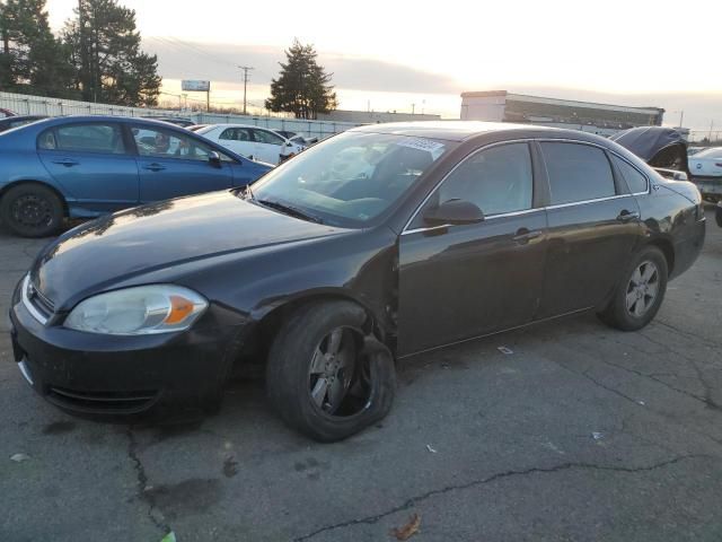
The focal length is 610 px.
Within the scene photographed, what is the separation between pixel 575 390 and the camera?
3789mm

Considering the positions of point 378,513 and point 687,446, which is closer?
point 378,513

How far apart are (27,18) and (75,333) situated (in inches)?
2378

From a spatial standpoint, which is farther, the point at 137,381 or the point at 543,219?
the point at 543,219

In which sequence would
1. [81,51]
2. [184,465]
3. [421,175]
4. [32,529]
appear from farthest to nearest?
[81,51]
[421,175]
[184,465]
[32,529]

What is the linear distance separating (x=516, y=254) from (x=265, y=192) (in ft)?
5.46

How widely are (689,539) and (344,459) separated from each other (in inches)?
58.7

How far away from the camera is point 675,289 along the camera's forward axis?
6465mm

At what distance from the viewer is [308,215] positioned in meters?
3.47

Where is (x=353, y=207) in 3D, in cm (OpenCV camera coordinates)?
(-4, -36, 346)

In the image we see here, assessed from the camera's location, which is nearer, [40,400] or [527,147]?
[40,400]

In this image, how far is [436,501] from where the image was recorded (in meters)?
2.60

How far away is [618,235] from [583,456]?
6.36 feet

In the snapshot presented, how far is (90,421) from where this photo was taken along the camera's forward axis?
277 centimetres

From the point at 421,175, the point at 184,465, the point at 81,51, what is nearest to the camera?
the point at 184,465

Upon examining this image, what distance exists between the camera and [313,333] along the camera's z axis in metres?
2.86

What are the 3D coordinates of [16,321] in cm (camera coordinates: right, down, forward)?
(-166, 24, 292)

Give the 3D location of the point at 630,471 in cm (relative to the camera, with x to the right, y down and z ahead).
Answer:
(130, 97, 293)

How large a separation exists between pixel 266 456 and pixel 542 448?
54.5 inches

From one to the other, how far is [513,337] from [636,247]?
1138 mm

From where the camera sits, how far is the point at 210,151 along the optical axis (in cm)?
769

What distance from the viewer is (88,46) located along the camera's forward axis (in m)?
62.5

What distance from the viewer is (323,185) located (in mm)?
3834
